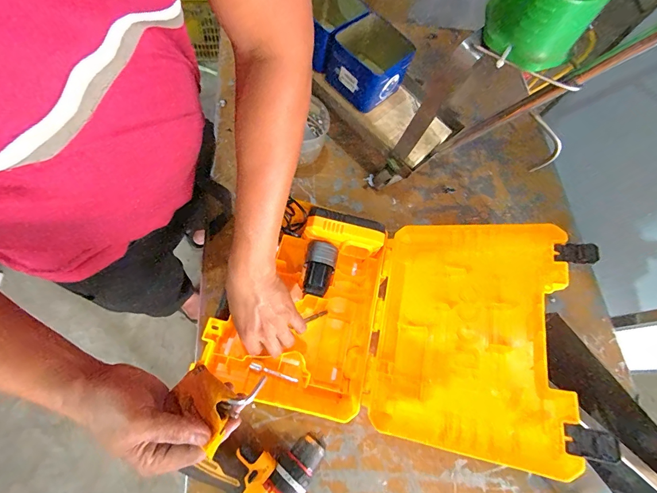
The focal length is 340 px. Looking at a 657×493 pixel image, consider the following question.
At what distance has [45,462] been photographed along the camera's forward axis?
112.1 cm

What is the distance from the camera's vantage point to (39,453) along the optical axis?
1.13 m

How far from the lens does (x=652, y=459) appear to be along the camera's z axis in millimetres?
470

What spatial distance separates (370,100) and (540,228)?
0.36 meters

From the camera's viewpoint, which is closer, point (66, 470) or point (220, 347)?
point (220, 347)

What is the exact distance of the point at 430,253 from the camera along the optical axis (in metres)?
0.57

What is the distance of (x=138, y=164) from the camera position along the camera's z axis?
33.2cm

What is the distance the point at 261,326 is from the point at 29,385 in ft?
0.77

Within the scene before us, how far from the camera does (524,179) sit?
2.593 feet

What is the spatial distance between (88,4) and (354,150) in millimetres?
533

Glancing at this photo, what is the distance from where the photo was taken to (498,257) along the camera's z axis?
1.714 ft

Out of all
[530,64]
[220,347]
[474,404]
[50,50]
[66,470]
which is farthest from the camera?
[66,470]

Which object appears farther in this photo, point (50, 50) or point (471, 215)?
point (471, 215)

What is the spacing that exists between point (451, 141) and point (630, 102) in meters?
0.41

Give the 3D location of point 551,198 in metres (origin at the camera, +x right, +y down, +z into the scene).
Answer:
(0.492, -0.106, 0.778)

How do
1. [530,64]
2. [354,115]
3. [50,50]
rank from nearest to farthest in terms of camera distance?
[50,50], [530,64], [354,115]

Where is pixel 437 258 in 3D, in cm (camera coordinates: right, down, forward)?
(17.6, 1.9, 56.5)

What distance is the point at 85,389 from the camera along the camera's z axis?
293mm

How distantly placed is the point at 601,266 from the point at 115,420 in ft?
2.90

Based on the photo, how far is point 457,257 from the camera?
21.68 inches

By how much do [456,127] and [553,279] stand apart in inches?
14.35

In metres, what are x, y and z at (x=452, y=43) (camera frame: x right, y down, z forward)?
(0.311, -0.509, 0.877)
